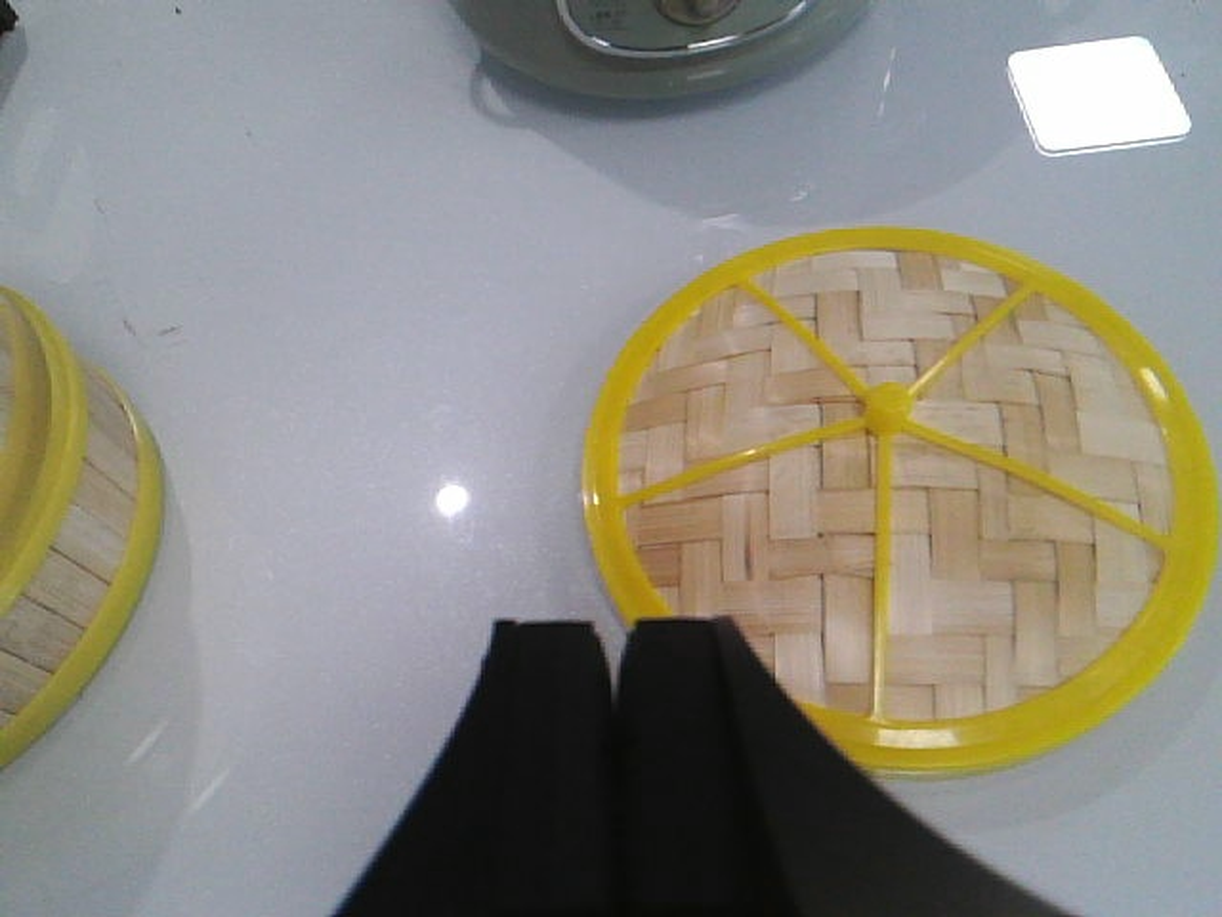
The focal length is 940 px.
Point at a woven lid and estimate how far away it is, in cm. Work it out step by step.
Position in the image: (888, 447)
Opposite edges: (648, 322), (1172, 651)
Size in the image = √((1172 − 648)² + (651 − 322)²) = 619 px
Physical size ≈ 21.4 cm
Depth = focal length × physical size ÷ size in the image = 940 × 21.4 ÷ 619 = 32.5 cm
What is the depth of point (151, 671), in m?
0.355
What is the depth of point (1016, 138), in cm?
44.1
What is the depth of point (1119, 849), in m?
0.284
